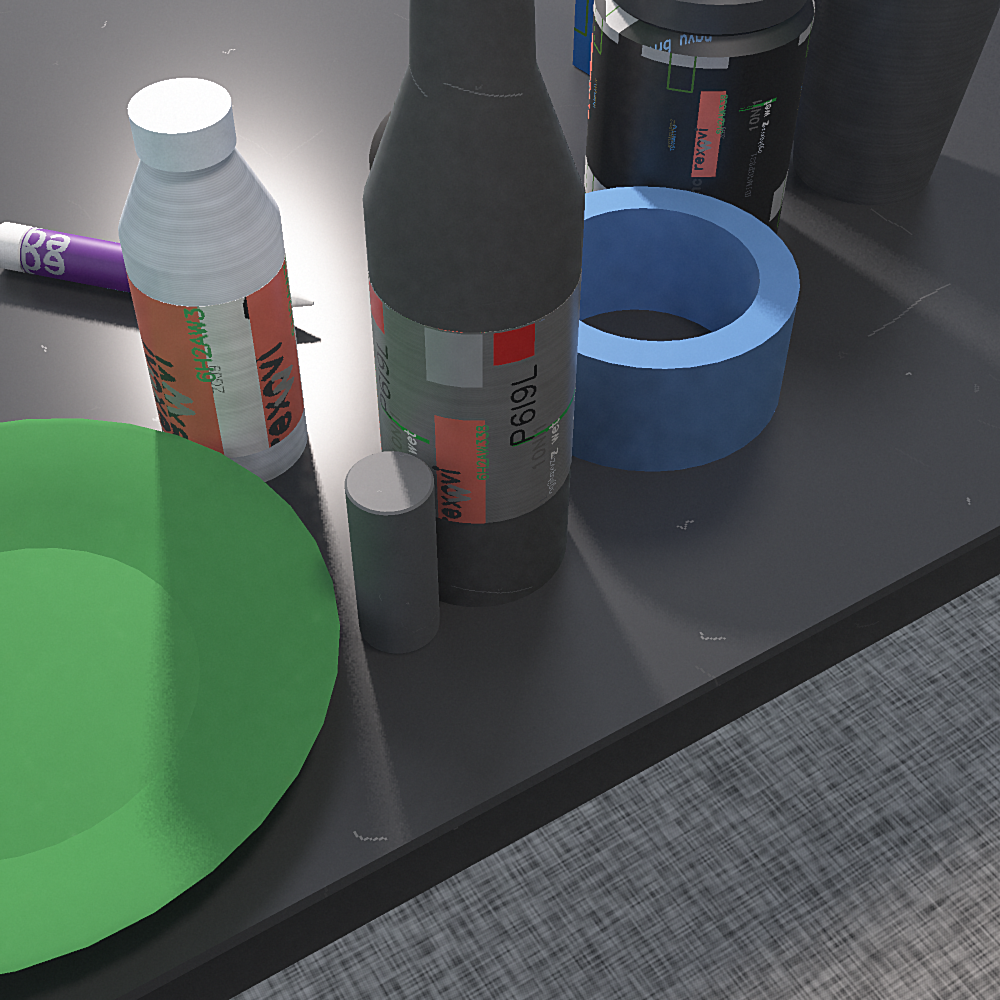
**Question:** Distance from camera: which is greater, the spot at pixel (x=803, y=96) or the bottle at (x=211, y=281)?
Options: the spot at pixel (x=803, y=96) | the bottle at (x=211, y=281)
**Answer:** the spot at pixel (x=803, y=96)

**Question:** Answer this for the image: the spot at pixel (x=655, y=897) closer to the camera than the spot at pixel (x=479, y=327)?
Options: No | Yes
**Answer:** No

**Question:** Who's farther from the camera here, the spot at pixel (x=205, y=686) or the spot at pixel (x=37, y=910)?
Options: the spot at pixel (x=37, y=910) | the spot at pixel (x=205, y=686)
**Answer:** the spot at pixel (x=205, y=686)

